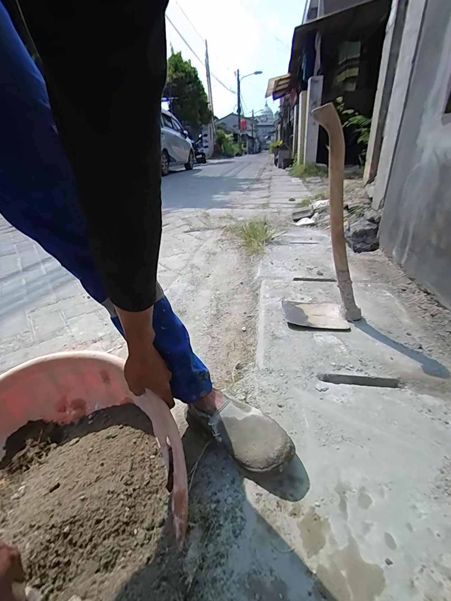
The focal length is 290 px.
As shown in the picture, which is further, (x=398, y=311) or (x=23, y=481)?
(x=398, y=311)

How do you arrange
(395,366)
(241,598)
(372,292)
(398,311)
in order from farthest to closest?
(372,292) → (398,311) → (395,366) → (241,598)

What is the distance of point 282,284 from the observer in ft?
4.065

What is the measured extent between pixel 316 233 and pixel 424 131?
0.949m

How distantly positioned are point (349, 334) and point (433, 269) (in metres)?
0.550

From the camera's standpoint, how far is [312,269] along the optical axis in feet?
4.675

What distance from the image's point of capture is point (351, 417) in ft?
2.063

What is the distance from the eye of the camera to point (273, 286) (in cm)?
121.2

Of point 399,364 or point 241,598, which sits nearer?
point 241,598

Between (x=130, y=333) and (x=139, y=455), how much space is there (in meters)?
0.260

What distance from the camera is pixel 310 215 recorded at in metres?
2.419

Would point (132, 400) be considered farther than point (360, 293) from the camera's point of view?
No

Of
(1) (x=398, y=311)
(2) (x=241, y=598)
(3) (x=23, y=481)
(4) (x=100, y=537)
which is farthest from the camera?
(1) (x=398, y=311)

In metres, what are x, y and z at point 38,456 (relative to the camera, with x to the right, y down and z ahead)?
(-0.361, 0.301, 0.554)

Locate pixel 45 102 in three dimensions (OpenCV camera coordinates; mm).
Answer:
(-237, -261, 379)

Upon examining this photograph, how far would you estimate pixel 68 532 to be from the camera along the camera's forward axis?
424mm

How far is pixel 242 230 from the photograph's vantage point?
2.106m

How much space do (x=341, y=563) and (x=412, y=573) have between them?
0.093 m

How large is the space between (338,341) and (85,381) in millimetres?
692

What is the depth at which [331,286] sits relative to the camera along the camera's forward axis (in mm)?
1183

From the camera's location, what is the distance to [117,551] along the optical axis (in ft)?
1.418

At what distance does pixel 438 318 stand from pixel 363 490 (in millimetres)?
753

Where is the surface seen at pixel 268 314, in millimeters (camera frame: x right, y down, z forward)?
(151, 50, 1018)
